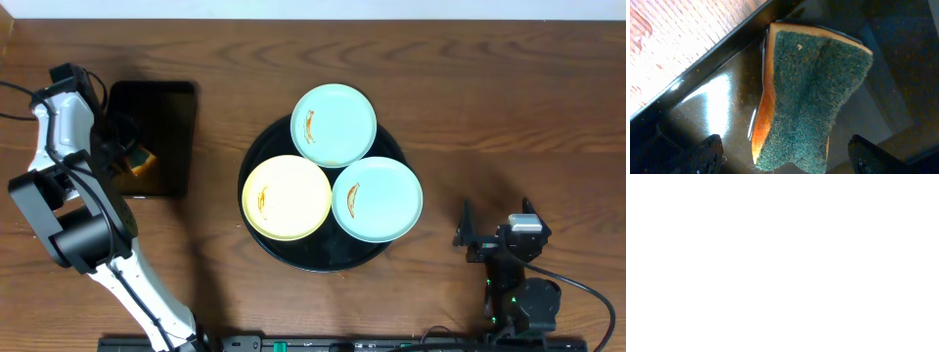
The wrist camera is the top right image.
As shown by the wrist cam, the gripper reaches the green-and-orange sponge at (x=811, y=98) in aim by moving up.
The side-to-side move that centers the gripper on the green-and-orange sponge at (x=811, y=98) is 15 mm right.
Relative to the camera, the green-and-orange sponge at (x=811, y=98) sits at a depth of 87 mm.
